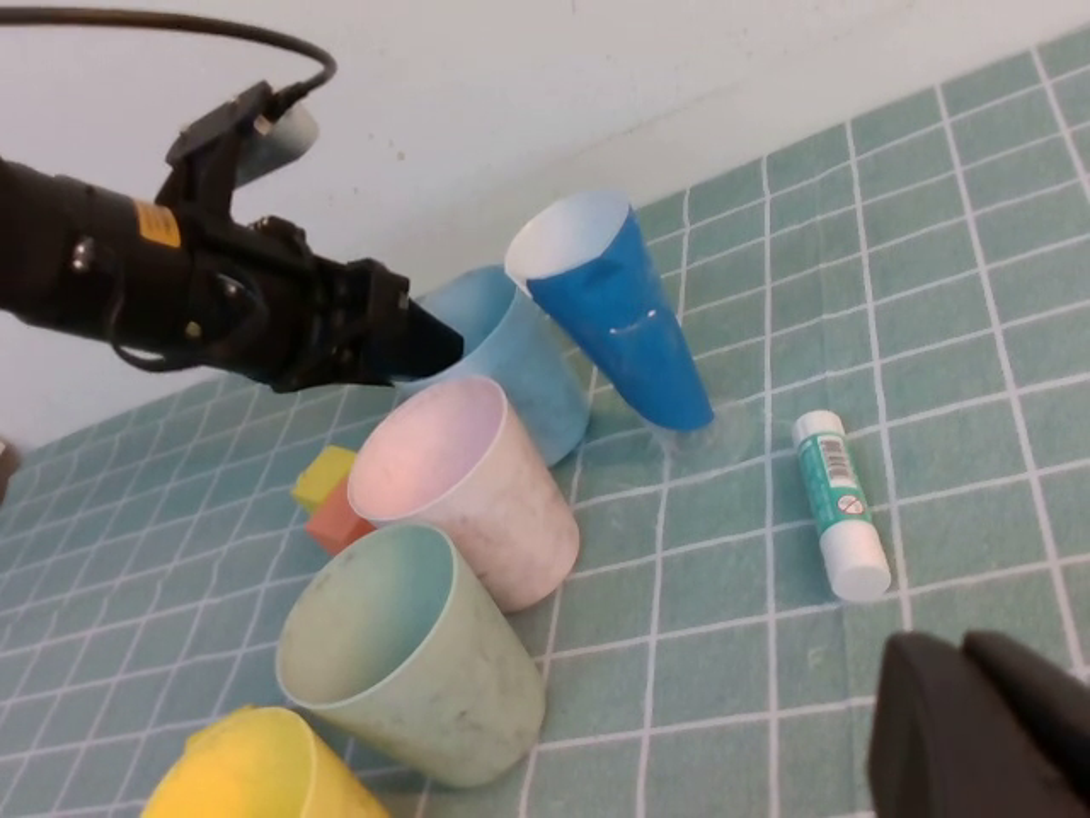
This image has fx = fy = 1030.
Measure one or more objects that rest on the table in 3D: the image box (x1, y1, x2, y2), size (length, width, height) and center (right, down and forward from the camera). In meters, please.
- white glue stick: [792, 411, 891, 602]; [0.080, 0.020, 0.020]; [0.112, 0.037, 0.392] m
- green cup: [276, 523, 545, 787]; [0.076, 0.071, 0.085]; [-0.044, 0.102, 0.393] m

